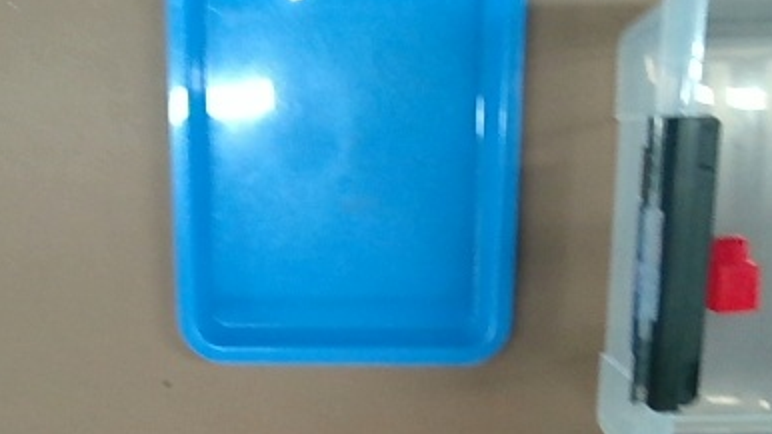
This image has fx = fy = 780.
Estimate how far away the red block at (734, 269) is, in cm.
61.0
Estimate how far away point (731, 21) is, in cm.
56.8
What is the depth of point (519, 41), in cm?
56.8
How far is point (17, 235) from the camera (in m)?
0.64
